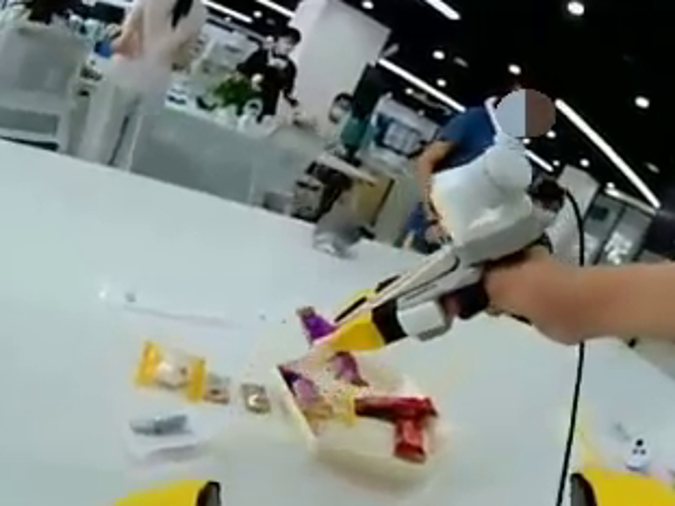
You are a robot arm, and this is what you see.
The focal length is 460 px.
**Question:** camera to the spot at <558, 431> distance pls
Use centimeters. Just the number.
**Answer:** 66.9

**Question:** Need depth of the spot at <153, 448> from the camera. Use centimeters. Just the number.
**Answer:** 34.2

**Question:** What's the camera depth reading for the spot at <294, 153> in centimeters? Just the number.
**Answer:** 247.2

